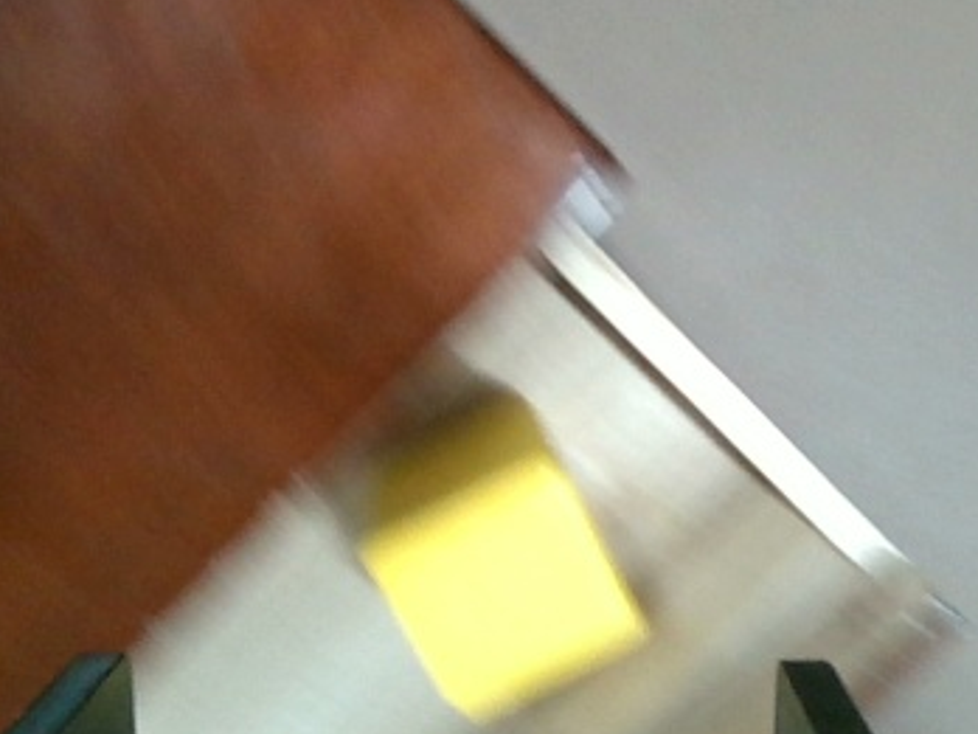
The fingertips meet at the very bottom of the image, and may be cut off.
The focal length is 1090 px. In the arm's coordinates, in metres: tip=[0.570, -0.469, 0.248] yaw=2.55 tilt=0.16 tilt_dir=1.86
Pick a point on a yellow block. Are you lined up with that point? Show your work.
Yellow block: pixel (498, 561)
Spot straight below the gripper: (431, 506)
Offset right in the image: about 0.016 m
Offset up in the image: about -0.012 m
Image right, in the arm's axes = (cos(yaw), sin(yaw)) = (cos(2.55), sin(2.55)) = (-0.830, 0.558)
Image up, in the arm's axes = (-sin(yaw), cos(yaw)) = (-0.558, -0.830)
Move = offset right * image right + offset up * image up = 0.016 * (-0.830, 0.558) + (-0.012) * (-0.558, -0.830) = (-0.007, 0.019) m
Goal = tip + move = (0.570, -0.469) + (-0.007, 0.019) = (0.563, -0.450) m
Length of the move = sqrt((-0.007)^2 + 0.019^2) = 0.02025 m
Lined up (within 0.02 m)? 0.02025 >= 0.02, so no
